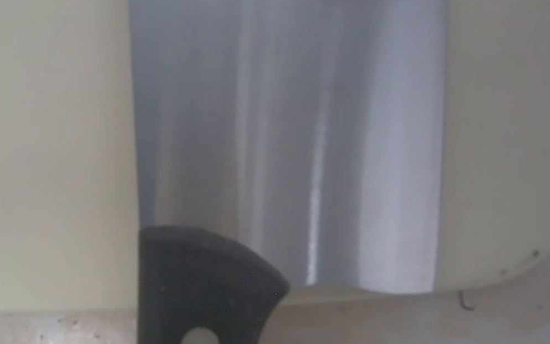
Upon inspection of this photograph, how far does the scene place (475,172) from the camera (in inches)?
3.71

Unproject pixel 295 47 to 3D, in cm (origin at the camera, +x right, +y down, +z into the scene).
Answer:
(0.3, -2.5, 8.6)

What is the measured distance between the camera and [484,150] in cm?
9.4

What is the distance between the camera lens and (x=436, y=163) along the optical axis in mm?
91

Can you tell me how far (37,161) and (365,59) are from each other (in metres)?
0.078

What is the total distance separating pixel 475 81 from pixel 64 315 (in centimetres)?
10.9

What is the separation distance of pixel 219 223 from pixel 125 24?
4.8 centimetres

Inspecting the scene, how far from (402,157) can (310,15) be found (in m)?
0.035

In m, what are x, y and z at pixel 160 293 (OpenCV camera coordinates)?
(-0.023, 0.023, 0.071)

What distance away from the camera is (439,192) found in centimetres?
9.1

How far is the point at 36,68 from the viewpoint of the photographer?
8.0cm

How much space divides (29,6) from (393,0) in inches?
3.19

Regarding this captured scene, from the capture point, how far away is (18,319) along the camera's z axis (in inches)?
3.24

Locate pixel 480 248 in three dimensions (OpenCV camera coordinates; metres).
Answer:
(0.045, 0.017, 0.095)

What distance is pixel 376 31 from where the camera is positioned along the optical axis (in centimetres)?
8.8

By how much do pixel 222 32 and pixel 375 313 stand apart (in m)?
0.070

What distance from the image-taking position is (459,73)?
0.093 meters

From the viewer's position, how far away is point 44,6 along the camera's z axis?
0.261 ft
